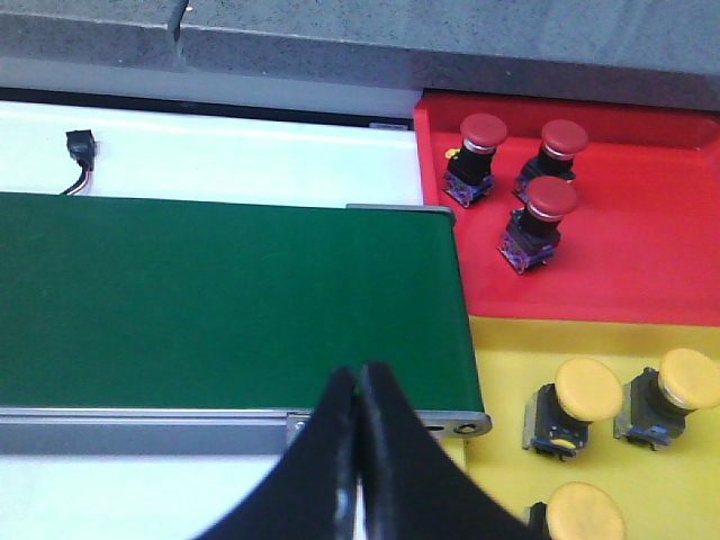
Counting only the direction the gripper points, the yellow button at (588,388) is ahead of the jaw tips by 168 mm.
Compared with the jaws, the yellow button at (588,388) is off to the right.
Aiming the end effector at the yellow tray at (666,489) requires, in the camera image, a move down.
For the fingers to line up with the red tray at (636,259), the hand should shift 231 mm to the right.
Measured sideways from the fingers, the position of the yellow tray at (666,489) is 193 mm to the right.
